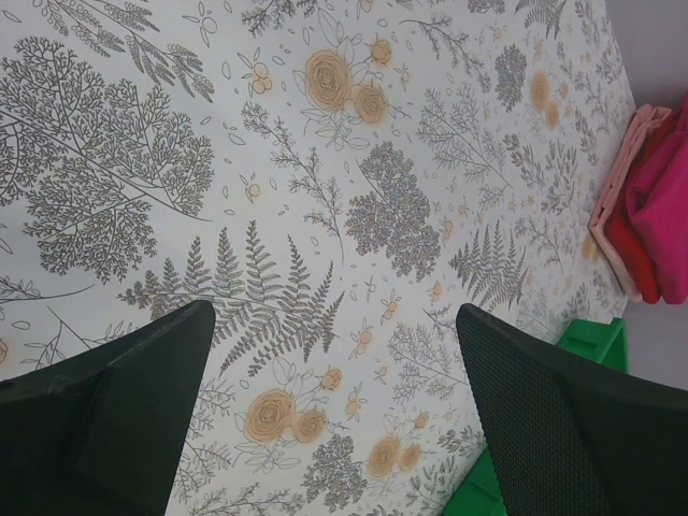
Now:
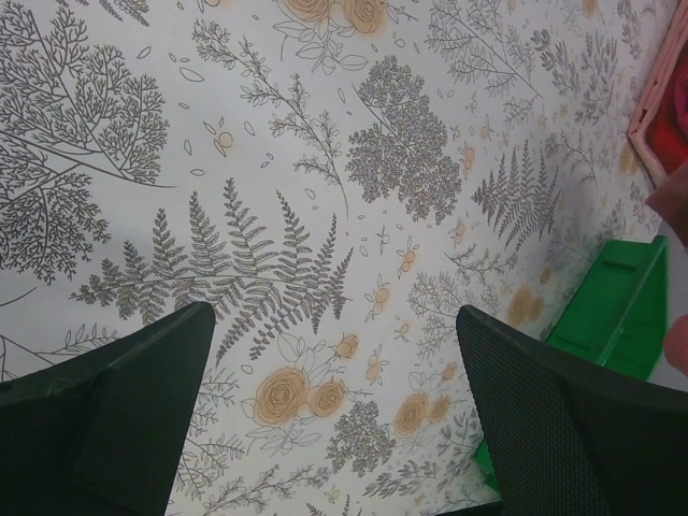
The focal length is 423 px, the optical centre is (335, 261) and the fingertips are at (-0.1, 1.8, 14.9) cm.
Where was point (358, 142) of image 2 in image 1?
[356, 205]
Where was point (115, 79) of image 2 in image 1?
[182, 136]
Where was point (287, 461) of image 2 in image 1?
[267, 481]
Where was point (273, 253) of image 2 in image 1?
[279, 286]
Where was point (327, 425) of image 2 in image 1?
[306, 451]
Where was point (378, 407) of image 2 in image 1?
[354, 444]
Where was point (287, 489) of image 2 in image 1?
[263, 510]
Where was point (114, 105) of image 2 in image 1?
[178, 155]
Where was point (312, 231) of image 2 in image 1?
[312, 272]
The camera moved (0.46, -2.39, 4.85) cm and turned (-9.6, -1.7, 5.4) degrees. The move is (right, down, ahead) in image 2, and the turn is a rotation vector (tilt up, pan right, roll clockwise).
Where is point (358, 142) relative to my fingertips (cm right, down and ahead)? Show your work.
Same point in image 1: (356, 205)
Lens distortion: small
With the camera's turn undone = (356, 205) rotated by (9.6, 1.7, -5.4) degrees = (361, 128)
Disparity in y = 128 - 142 = -14 px
Pixels from centre = 128 - 261 = -133 px
Depth = (focal length · move down - pixels from centre · move ahead) / disparity = (423 · (-2.39) - (-133) · 4.85) / (-14) = (-1010.97 - (-645.05)) / (-14) = -365.92 / (-14) = 26.1 cm
Right of the camera = (x - centre x) · depth / focal length = (358 - 335) · 26.1 / 423 = 1.4 cm
Down from the camera = (y - centre y) · depth / focal length = (142 - 261) · 26.1 / 423 = -7.3 cm
Offset = (right, down, depth) - fingertips = (1.4, -7.3, 26.1) - (-0.1, 1.8, 14.9) = (1.5, -9.1, 11.2) cm
Between the fingers? no
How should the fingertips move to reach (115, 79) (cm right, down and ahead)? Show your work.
Same point in image 1: (182, 136)
Lens distortion: small
With the camera's turn undone = (182, 136) rotated by (9.6, 1.7, -5.4) degrees = (172, 72)
Disparity in x = 172 - 115 = 57 px
Pixels from centre = 172 - 335 = -163 px
Depth = (focal length · move right - pixels from centre · move ahead) / disparity = (423 · 0.46 - (-163) · 4.85) / 57 = (194.58 - (-790.55)) / 57 = 985.13 / 57 = 17.3 cm
Right of the camera ≈ -9.1 cm
Down from the camera ≈ -7.6 cm
Offset = (right, down, depth) - fingertips = (-9.1, -7.6, 17.3) - (-0.1, 1.8, 14.9) = (-9.0, -9.4, 2.4) cm
Between the fingers? no
